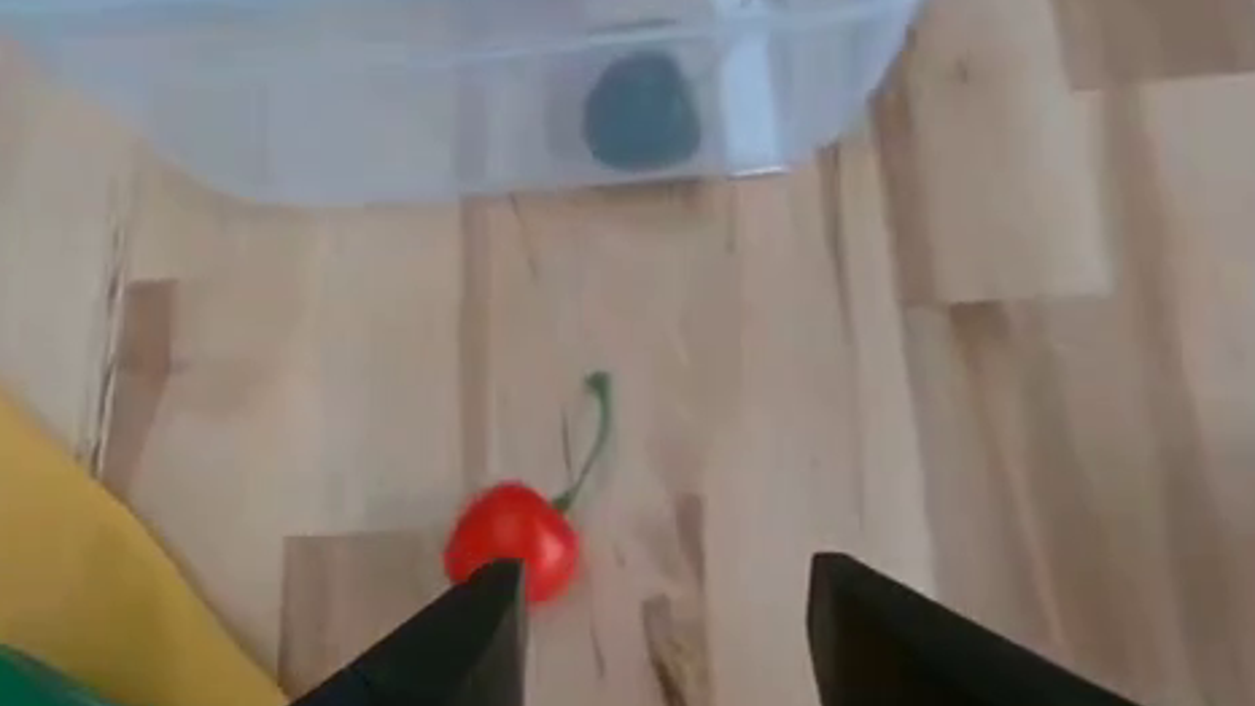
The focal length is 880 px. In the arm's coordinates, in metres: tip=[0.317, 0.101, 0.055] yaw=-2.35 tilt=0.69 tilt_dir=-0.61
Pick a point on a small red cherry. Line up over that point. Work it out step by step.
Small red cherry: pixel (513, 537)
Where the gripper would land: (694, 643)
Offset right in the picture ~ -0.032 m
Offset up in the picture ~ 0.018 m
Picture right, in the arm's axes = (cos(yaw), sin(yaw)) = (cos(-2.35), sin(-2.35)) = (-0.703, -0.711)
Picture up, in the arm's axes = (-sin(yaw), cos(yaw)) = (0.711, -0.703)
Move = offset right * picture right + offset up * picture up = -0.032 * (-0.703, -0.711) + 0.018 * (0.711, -0.703) = (0.035, 0.010) m
Goal = tip + move = (0.317, 0.101) + (0.035, 0.010) = (0.352, 0.111) m
Length of the move = sqrt(0.035**2 + 0.010**2) = 0.036 m
Lined up to begin with (within 0.02 m)? 0.036 >= 0.02, so no
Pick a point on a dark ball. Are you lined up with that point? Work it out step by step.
Dark ball: pixel (636, 111)
Where the gripper would land: (694, 643)
Offset right in the picture ~ -0.006 m
Offset up in the picture ~ 0.096 m
Picture right, in the arm's axes = (cos(yaw), sin(yaw)) = (cos(-2.35), sin(-2.35)) = (-0.703, -0.711)
Picture up, in the arm's axes = (-sin(yaw), cos(yaw)) = (0.711, -0.703)
Move = offset right * picture right + offset up * picture up = -0.006 * (-0.703, -0.711) + 0.096 * (0.711, -0.703) = (0.072, -0.063) m
Goal = tip + move = (0.317, 0.101) + (0.072, -0.063) = (0.389, 0.038) m
Length of the move = sqrt(0.072**2 + (-0.063)**2) = 0.096 m
Lined up (within 0.02 m)? 0.096 >= 0.02, so no
